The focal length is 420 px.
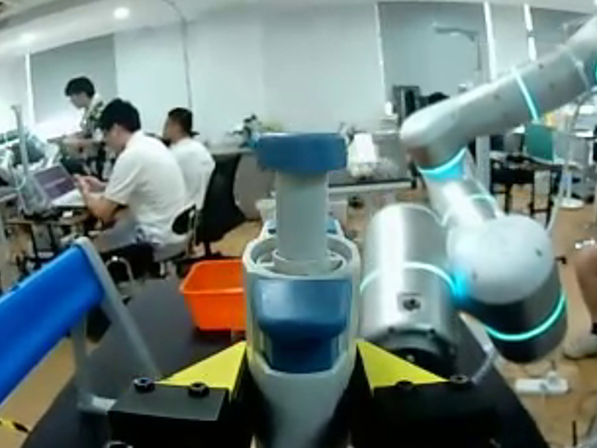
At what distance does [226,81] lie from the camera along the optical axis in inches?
205.25

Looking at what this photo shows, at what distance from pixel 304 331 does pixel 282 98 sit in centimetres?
545.6

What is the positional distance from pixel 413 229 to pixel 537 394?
1477 mm

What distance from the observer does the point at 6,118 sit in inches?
198.82

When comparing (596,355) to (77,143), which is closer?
(596,355)

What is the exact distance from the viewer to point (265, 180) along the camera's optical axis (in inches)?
170.47

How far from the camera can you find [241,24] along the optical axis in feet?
16.426

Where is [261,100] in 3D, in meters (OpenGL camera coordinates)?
(-0.490, 1.615, -5.285)

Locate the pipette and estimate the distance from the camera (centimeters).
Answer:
[298, 290], 8.5 centimeters

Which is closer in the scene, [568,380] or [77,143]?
[568,380]

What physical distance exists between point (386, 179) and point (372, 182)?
79mm

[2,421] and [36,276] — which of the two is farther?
[2,421]

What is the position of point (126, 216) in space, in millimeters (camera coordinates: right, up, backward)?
(-937, 31, -2135)

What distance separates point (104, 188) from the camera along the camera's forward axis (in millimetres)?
2222

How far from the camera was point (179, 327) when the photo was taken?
0.786 m

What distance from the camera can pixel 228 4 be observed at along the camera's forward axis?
15.112 feet

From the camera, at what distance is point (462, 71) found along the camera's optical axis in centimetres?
527.0

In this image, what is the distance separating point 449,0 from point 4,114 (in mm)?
6792
